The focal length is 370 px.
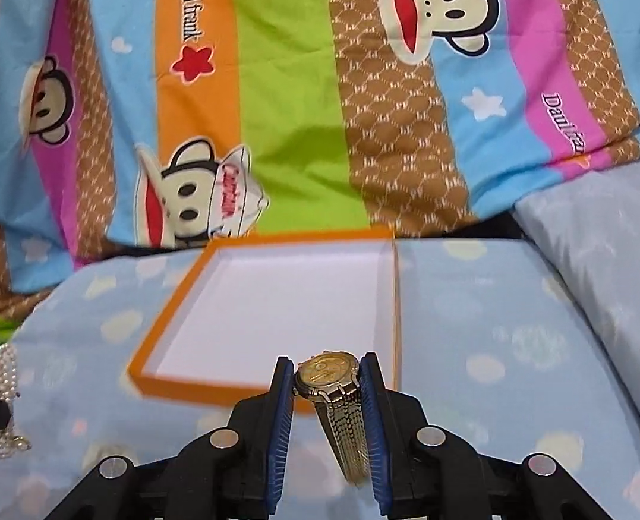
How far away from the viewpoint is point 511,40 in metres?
0.451

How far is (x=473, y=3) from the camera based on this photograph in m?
0.435

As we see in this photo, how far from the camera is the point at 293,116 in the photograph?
485 millimetres

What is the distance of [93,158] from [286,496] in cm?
64.6

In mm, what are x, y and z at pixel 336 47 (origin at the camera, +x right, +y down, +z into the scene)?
(22, -308, 472)

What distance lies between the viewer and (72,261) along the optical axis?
1.946 feet

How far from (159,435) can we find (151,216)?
1.241 ft

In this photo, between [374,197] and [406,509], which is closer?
[406,509]

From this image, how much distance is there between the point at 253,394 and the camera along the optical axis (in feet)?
0.765

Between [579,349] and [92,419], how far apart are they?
41.2cm

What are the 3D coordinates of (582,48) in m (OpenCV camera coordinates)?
(0.452, -0.378, 0.440)

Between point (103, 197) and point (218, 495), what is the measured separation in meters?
0.629

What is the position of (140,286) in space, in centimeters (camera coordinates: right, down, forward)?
(-21.8, 3.0, 40.9)

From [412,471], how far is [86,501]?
0.231 feet

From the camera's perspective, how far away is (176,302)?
34.0 centimetres

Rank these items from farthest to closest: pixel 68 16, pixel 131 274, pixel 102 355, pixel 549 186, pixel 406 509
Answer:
pixel 68 16, pixel 131 274, pixel 549 186, pixel 102 355, pixel 406 509

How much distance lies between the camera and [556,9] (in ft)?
1.378

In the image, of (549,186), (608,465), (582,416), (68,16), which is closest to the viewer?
(608,465)

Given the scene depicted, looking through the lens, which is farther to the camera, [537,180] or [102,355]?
[537,180]

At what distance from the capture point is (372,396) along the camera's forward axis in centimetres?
9.6

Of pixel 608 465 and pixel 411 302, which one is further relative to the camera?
pixel 411 302

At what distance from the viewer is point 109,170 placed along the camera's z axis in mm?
558

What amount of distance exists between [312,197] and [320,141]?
0.079 metres
